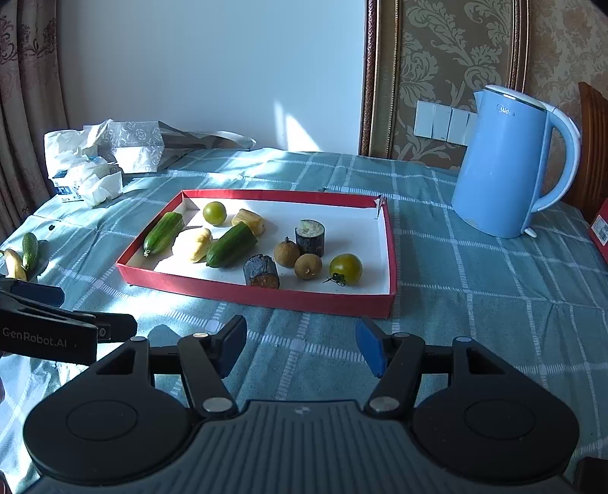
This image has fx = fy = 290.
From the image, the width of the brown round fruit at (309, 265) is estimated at 0.029 m.
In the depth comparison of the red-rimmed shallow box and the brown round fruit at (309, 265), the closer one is the brown round fruit.
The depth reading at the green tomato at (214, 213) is 0.383 m.
